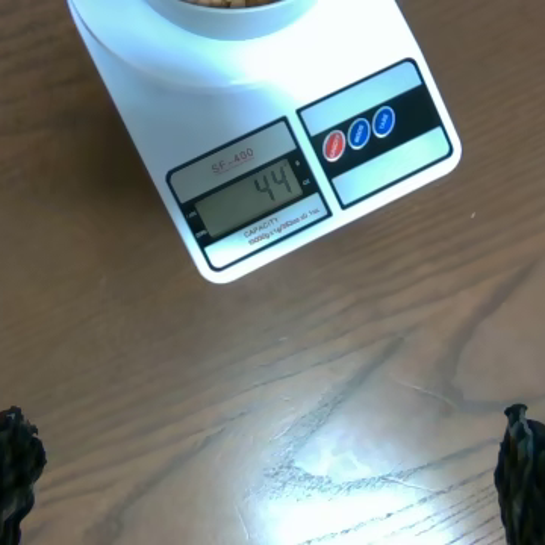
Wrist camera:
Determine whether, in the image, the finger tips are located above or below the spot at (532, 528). Above.
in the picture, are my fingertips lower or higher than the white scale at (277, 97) Lower.
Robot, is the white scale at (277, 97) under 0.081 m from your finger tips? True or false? False.
